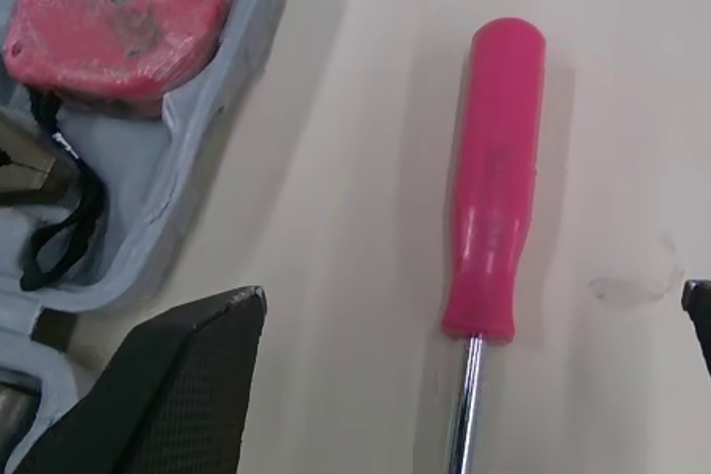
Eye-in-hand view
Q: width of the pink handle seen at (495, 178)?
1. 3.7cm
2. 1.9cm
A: 2
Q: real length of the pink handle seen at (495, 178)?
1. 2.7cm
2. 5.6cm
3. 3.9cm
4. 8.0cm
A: 4
